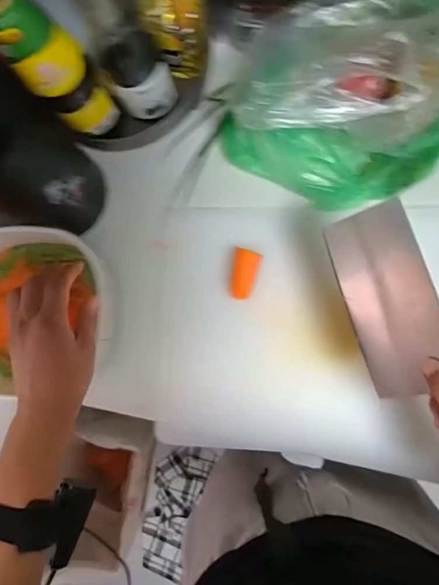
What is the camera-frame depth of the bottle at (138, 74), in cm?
47.5
